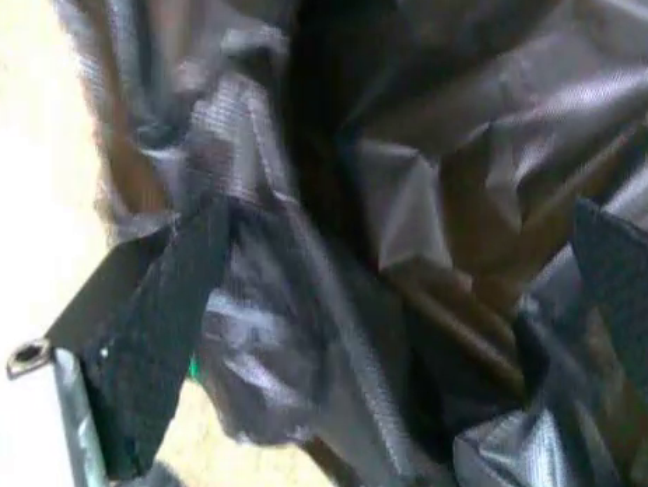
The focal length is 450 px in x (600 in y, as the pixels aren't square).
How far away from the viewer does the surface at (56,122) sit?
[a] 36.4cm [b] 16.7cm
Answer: a
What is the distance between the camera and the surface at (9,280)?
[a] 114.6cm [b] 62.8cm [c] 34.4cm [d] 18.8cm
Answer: c
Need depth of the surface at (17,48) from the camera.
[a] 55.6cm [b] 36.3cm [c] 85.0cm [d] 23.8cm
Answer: b
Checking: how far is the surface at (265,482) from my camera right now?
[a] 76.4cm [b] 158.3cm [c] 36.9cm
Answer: c
